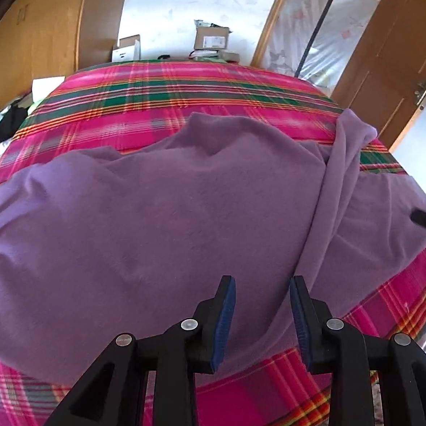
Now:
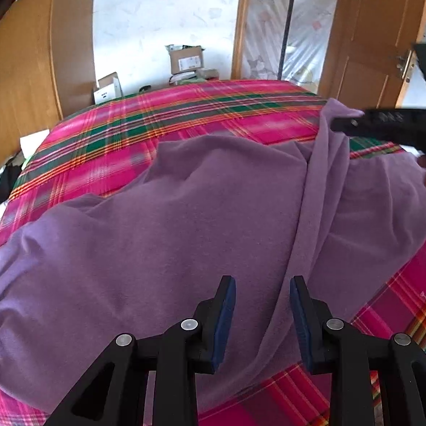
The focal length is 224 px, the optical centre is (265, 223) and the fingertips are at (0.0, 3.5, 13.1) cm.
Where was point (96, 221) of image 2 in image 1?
[114, 176]
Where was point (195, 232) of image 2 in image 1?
[221, 206]
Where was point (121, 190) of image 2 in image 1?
[141, 151]
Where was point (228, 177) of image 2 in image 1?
[256, 161]
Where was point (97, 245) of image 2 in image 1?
[112, 201]
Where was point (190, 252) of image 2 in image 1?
[213, 224]
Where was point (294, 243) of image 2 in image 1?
[309, 234]
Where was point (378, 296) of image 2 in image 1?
[369, 298]
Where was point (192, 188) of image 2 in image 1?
[222, 163]
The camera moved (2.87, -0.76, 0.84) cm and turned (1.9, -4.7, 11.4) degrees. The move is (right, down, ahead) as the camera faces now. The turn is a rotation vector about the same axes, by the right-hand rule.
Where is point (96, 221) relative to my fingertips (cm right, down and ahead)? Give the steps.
Match in image 1: (114, 176)
Lens distortion: too large to triangulate
Depth by eye ≈ 15.4 cm
Right of the camera ≈ -14.7 cm
Down from the camera ≈ -0.2 cm
From the fingertips = (right, down, depth) - fingertips = (-14.7, -0.2, 15.4) - (0.0, 3.5, 13.1) = (-14.7, -3.7, 2.3) cm
Between the fingers? no
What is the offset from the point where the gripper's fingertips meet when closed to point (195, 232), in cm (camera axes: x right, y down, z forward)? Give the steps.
Match in image 1: (221, 206)
Lens distortion: small
With the camera's turn undone = (221, 206) rotated by (-1.9, 4.7, -11.4) degrees = (238, 221)
Shift in x = 238 - 195 = 43 px
Pixels from centre = 238 - 265 = -27 px
Depth = (focal length × move right - pixels from centre × move ahead) / shift = (224 × 2.87 - (-27) × 0.84) / 43 = (642.88 - (-22.68)) / 43 = 665.56 / 43 = 15.5 cm
Right of the camera ≈ -5.0 cm
Down from the camera ≈ 0.6 cm
From the fingertips = (right, down, depth) - fingertips = (-5.0, 0.6, 15.5) - (0.0, 3.5, 13.1) = (-5.0, -2.9, 2.4) cm
Between the fingers? no
